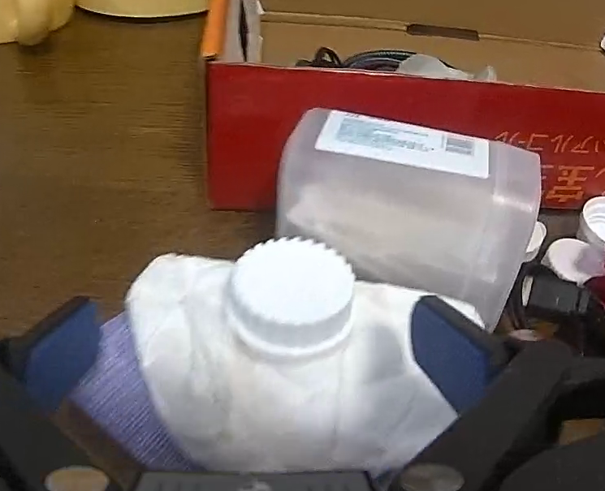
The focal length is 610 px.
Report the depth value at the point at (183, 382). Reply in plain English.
The z-distance from the camera to the point at (183, 382) is 171 mm.
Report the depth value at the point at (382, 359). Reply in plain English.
The z-distance from the camera to the point at (382, 359) is 180 mm.
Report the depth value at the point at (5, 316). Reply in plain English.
The z-distance from the camera to the point at (5, 316) is 204 mm.
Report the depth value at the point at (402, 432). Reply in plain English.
The z-distance from the camera to the point at (402, 432) is 168 mm.
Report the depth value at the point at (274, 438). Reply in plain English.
The z-distance from the camera to the point at (274, 438) is 164 mm.
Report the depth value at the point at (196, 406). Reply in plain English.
The z-distance from the camera to the point at (196, 406) is 167 mm.
